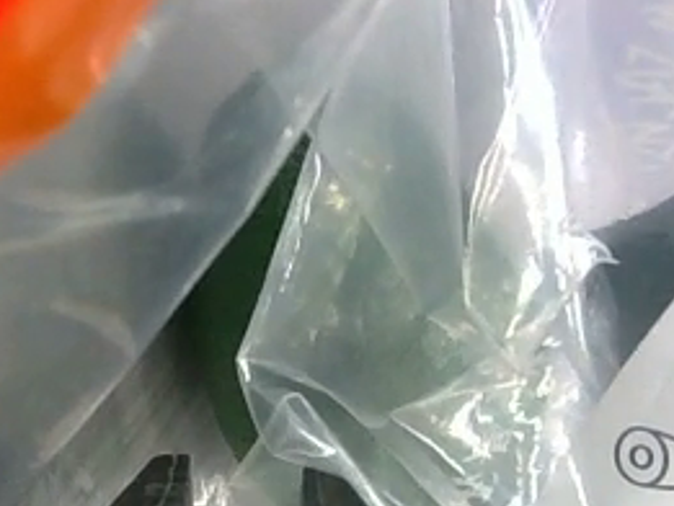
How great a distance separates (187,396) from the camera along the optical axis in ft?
0.61

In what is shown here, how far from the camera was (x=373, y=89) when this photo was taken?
0.18 meters

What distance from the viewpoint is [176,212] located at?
16.8 cm

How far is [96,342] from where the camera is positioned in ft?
0.50

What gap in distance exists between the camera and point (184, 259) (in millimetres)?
173

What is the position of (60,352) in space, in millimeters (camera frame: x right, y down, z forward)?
(-40, 14, 143)

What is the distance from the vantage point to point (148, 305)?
16.5 cm

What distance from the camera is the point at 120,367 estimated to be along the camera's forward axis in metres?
0.16

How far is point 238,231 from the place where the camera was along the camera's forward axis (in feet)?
0.59

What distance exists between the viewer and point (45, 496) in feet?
0.47

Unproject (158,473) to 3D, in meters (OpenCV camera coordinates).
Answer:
(-0.025, 0.030, 0.136)

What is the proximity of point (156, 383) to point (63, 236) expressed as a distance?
4.1 centimetres

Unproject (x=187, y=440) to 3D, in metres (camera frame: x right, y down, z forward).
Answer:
(-0.028, 0.035, 0.187)
